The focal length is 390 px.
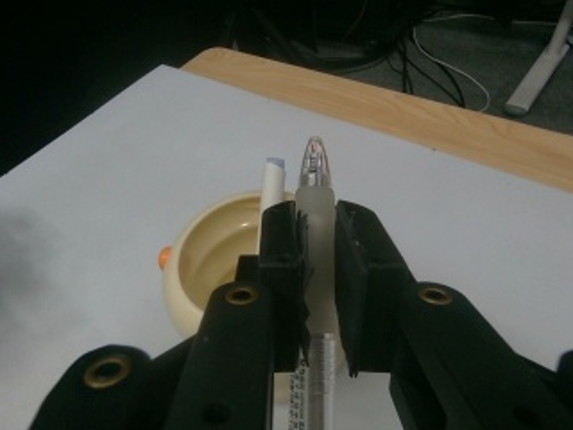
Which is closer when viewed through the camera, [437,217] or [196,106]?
[437,217]

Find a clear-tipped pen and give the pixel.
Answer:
(314, 189)

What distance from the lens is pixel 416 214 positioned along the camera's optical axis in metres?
0.323

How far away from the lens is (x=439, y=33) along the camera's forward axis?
5.478 feet

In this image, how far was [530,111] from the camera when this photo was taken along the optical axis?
1286 mm

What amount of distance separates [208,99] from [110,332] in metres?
0.299

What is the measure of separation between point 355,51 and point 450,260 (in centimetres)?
154.0

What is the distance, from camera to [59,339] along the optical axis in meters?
0.296

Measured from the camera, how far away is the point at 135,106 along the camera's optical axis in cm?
49.3

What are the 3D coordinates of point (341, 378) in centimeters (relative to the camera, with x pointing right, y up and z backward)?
(3.5, -10.5, -25.0)

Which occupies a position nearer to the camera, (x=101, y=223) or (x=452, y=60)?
(x=101, y=223)

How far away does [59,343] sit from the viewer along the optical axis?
11.60 inches

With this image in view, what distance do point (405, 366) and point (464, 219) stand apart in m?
0.270

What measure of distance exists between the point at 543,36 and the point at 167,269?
6.090ft

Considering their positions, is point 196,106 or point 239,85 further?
point 239,85

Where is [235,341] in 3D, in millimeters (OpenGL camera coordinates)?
(-8, -20, -60)

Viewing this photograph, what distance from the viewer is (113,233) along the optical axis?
0.358 meters

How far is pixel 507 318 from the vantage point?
26.0 cm
